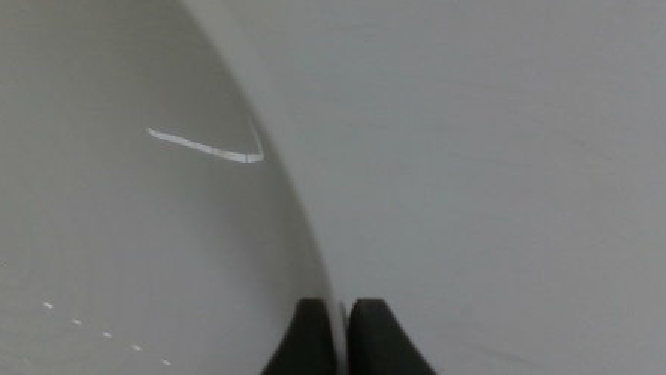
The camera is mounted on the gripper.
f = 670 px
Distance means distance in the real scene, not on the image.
Euclidean distance pixel (172, 38) to pixel (302, 57): 0.05m
pixel (574, 281) distance to camera: 0.24m
range to pixel (480, 196): 0.24m
depth reading for pixel (344, 78): 0.25m
pixel (188, 12) to pixel (574, 281) dist: 0.17m
3D distance between pixel (344, 78) and pixel (459, 51): 0.04m
distance camera to pixel (302, 57): 0.25m
range to pixel (172, 38): 0.25m
